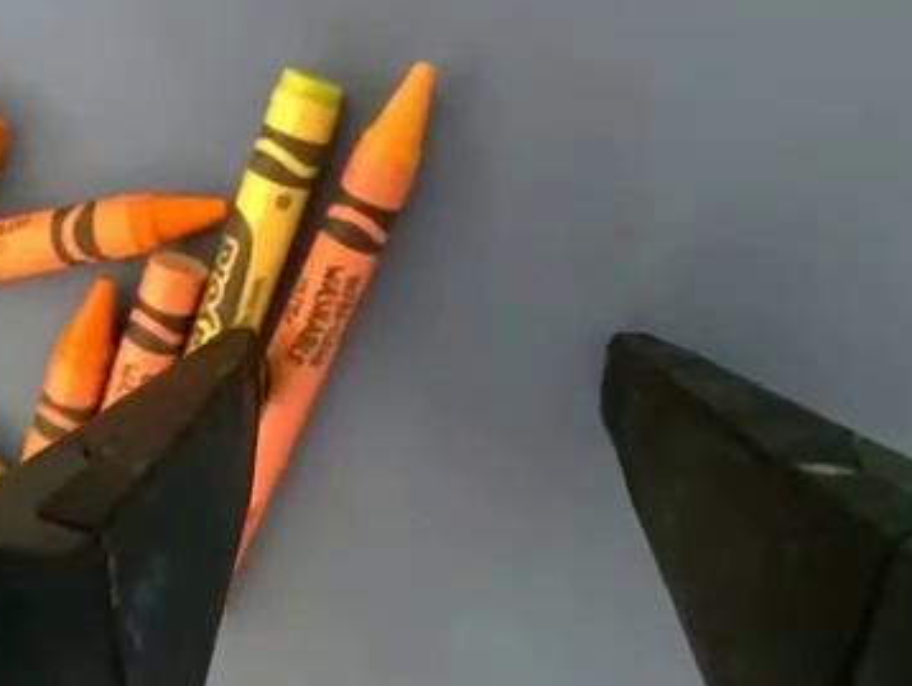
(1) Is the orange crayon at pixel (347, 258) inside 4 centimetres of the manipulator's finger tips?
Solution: yes
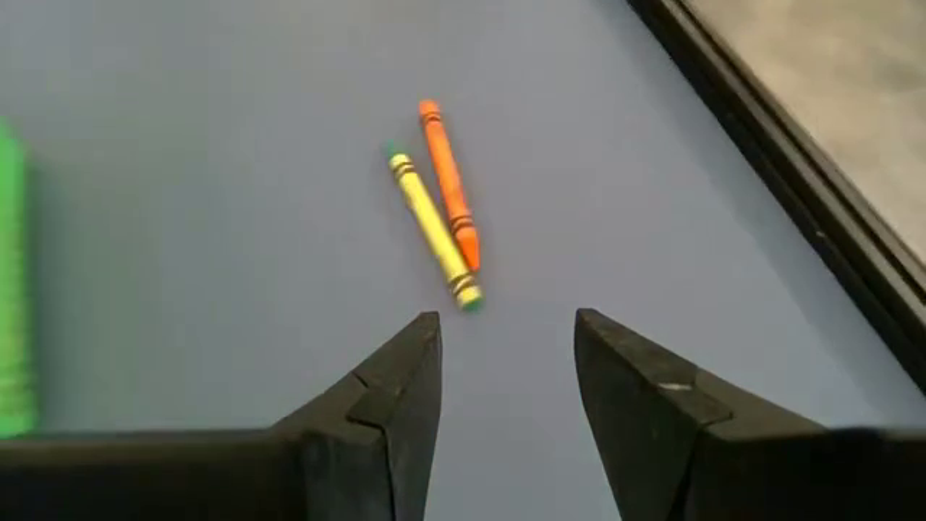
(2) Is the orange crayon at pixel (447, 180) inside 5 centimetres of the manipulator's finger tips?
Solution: no
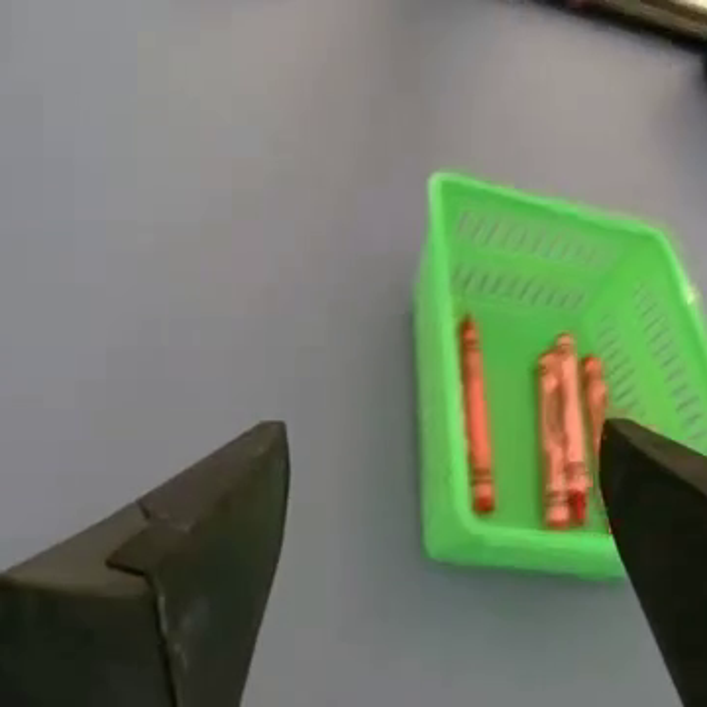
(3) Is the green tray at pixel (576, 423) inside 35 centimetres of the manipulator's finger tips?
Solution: yes
